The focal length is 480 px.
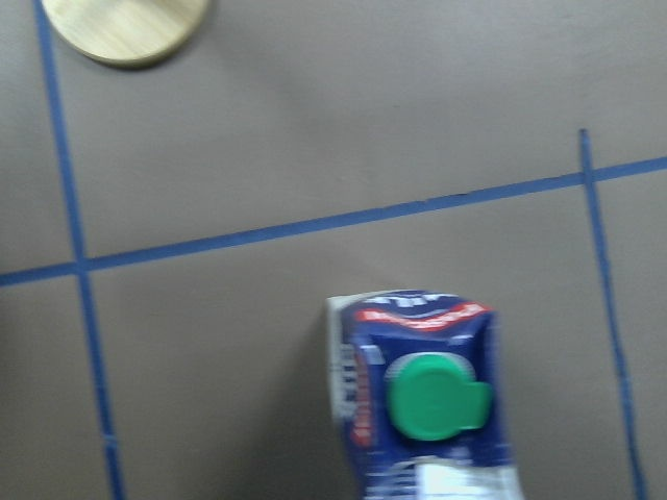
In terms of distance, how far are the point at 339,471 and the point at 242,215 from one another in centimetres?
21.1

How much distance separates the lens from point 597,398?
1.254 feet

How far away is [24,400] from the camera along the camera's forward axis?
365 millimetres

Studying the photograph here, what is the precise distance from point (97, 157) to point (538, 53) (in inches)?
13.95

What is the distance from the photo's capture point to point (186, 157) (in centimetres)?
37.3

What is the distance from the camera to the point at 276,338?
0.37 meters

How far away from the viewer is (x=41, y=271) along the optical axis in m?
0.37

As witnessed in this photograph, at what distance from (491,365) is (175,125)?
295 mm

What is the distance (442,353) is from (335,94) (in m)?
0.25

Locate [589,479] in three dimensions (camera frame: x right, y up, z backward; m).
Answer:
(0.201, -0.179, -0.381)

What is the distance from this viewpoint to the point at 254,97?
37.6cm

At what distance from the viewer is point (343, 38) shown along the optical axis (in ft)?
1.25

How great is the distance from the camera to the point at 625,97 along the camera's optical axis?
38.7cm

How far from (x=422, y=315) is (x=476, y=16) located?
282 millimetres

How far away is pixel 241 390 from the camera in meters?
0.37

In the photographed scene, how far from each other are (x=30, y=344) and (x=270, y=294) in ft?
0.61

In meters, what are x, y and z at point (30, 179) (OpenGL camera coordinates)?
(-0.231, 0.056, -0.369)

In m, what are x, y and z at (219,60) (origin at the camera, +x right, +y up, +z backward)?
(-0.089, 0.149, -0.376)
